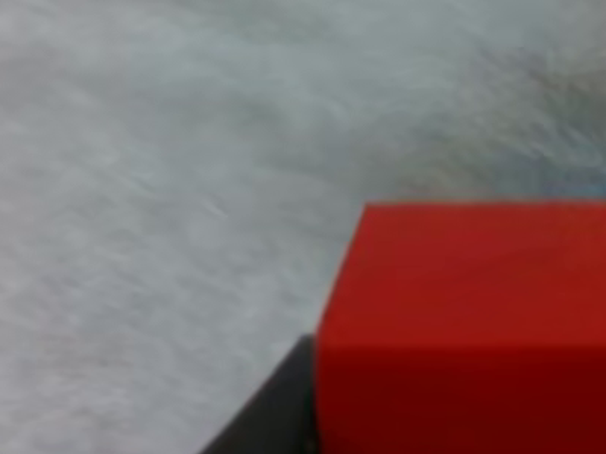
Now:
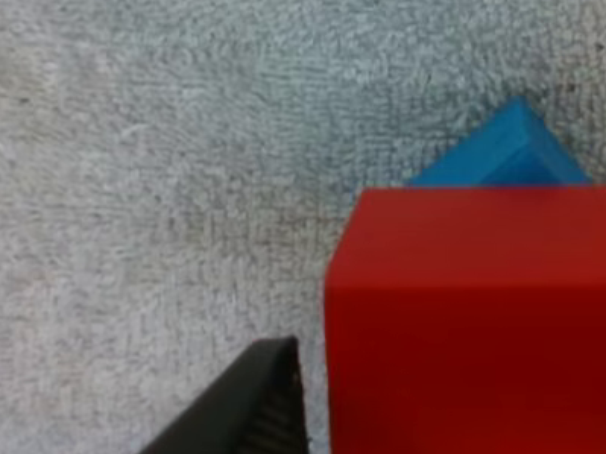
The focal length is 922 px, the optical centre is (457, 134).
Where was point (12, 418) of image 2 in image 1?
[203, 378]
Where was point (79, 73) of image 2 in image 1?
[312, 120]
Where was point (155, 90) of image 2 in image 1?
[366, 139]
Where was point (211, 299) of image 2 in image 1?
hidden
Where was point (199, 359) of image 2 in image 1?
hidden
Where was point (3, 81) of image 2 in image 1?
[255, 118]
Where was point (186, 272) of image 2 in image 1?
hidden
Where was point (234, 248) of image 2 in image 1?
hidden
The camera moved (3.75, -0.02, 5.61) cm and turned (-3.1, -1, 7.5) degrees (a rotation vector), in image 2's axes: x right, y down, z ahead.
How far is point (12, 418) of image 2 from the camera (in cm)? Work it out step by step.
In image 1: (203, 378)
Lens distortion: small
With the camera's turn undone = (203, 378) rotated by (3.1, 1, -7.5) degrees = (254, 354)
Parallax in x = 254 - 12 = 242 px
Pixels from centre = 254 - 457 = -203 px
Depth = (focal length * move right - pixels from centre * move ahead) / parallax = (922 * 3.75 - (-203) * 5.61) / 242 = (3457.5 - (-1138.83)) / 242 = 4596.33 / 242 = 19.0 cm
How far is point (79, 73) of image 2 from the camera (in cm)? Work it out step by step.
In image 1: (312, 120)
Lens distortion: small
With the camera's turn undone = (312, 120) rotated by (3.1, 1, -7.5) degrees = (324, 88)
Parallax in x = 324 - 79 = 245 px
Pixels from centre = 324 - 457 = -133 px
Depth = (focal length * move right - pixels from centre * move ahead) / parallax = (922 * 3.75 - (-133) * 5.61) / 245 = (3457.5 - (-746.13)) / 245 = 4203.63 / 245 = 17.2 cm
